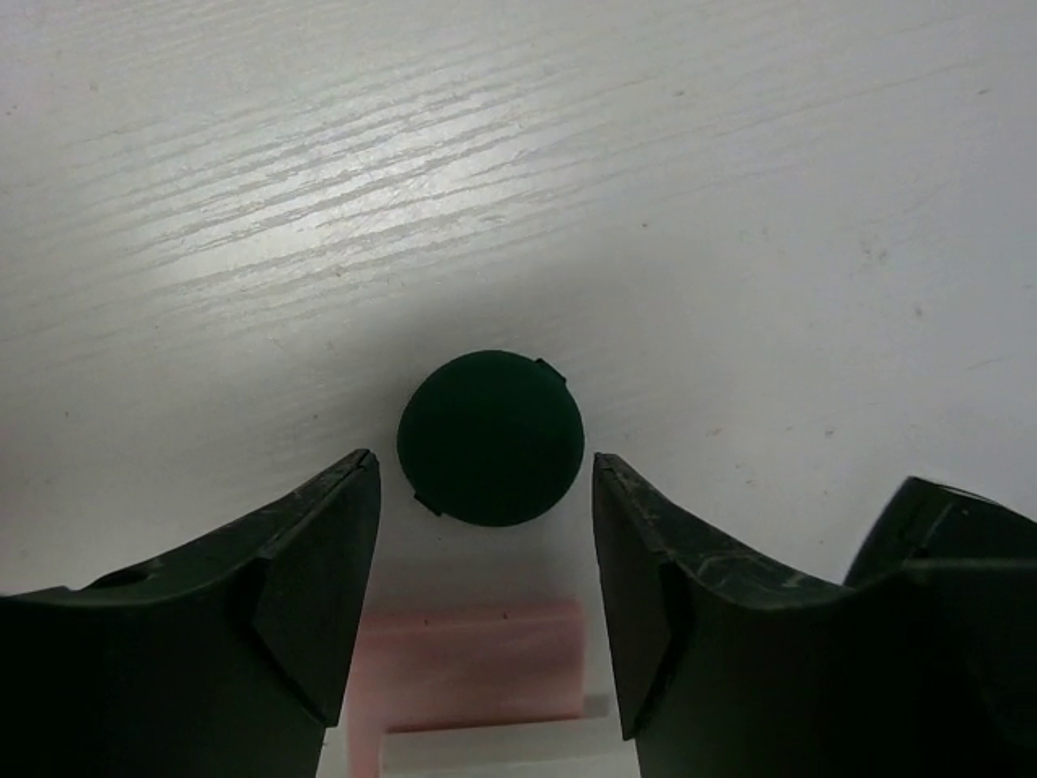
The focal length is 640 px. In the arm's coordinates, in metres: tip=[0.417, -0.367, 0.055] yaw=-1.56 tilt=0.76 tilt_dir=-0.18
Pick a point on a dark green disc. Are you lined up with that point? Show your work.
Dark green disc: at (491, 430)
Spot straight below the gripper: (467, 438)
Offset right in the picture ≈ 0.007 m
Offset up in the picture ≈ 0.003 m
Picture right, in the arm's axes = (cos(yaw), sin(yaw)) = (cos(-1.56), sin(-1.56)) = (0.011, -1.000)
Picture up, in the arm's axes = (-sin(yaw), cos(yaw)) = (1.000, 0.011)
Move = offset right × picture right + offset up × picture up = 0.007 × (0.011, -1.000) + 0.003 × (1.000, 0.011) = (0.003, -0.007) m
New position = tip + move = (0.417, -0.367) + (0.003, -0.007) = (0.420, -0.374) m
Length of the move = √(0.003² + (-0.007)²) = 0.008 m
Lined up (within 0.02 m)? 0.008 < 0.02, so yes
